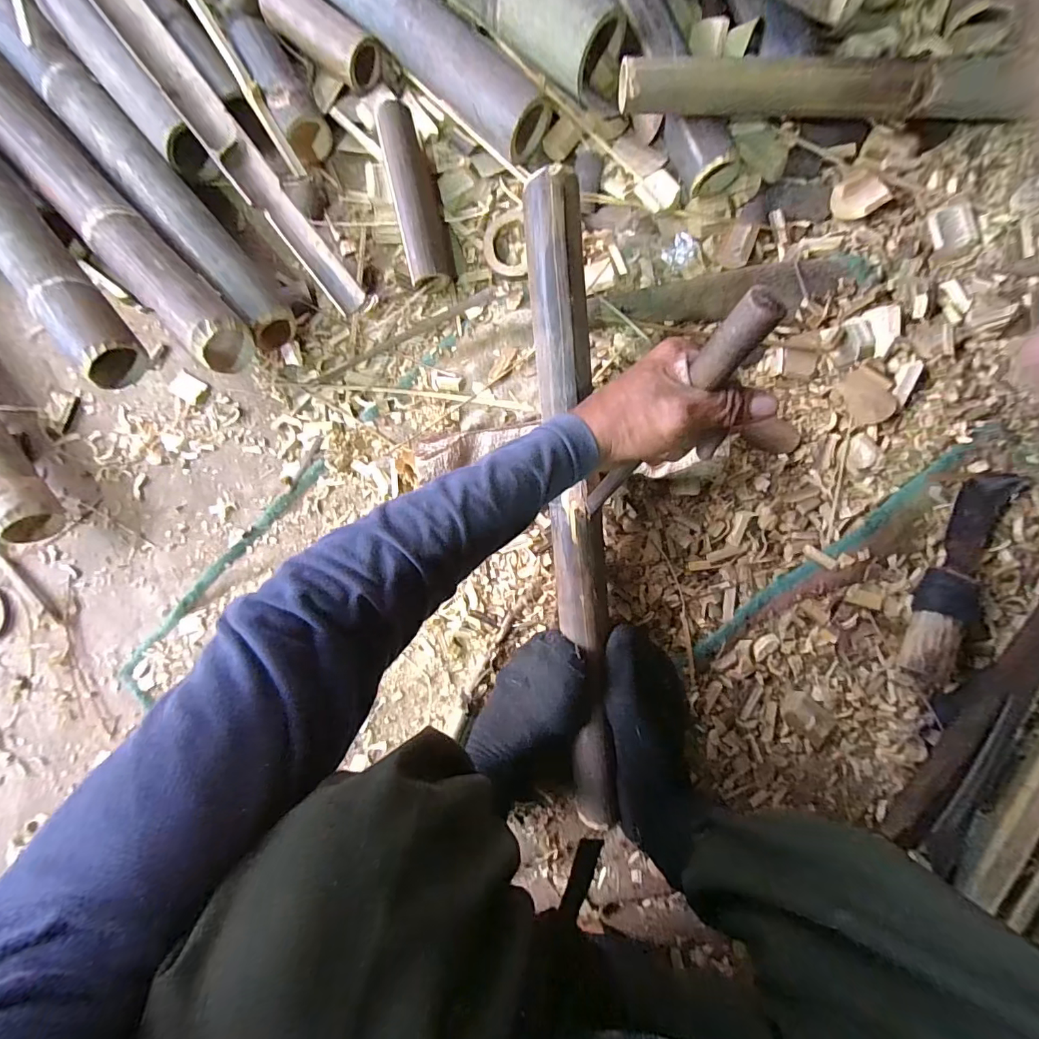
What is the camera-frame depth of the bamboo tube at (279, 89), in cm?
57.1
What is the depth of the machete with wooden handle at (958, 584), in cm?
49.1
